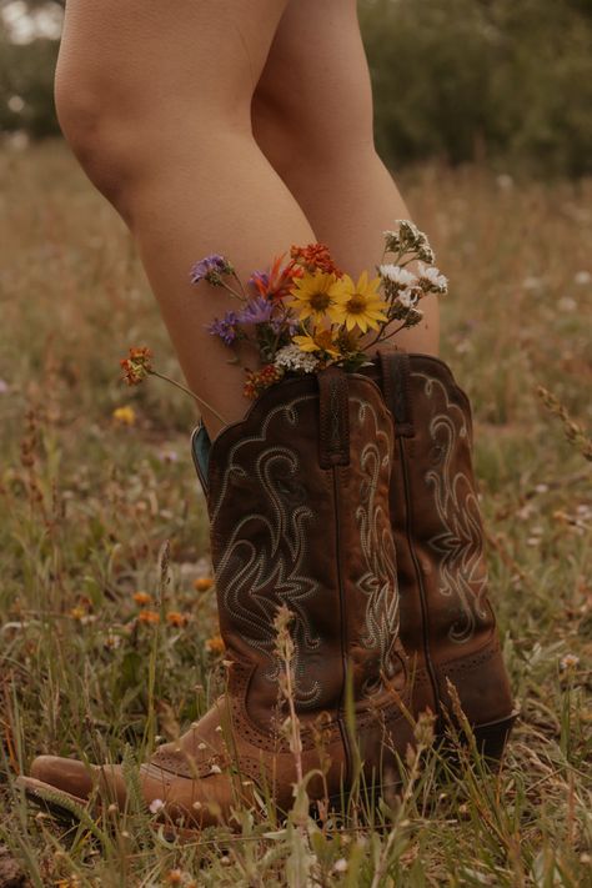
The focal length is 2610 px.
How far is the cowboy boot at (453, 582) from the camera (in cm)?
203.8
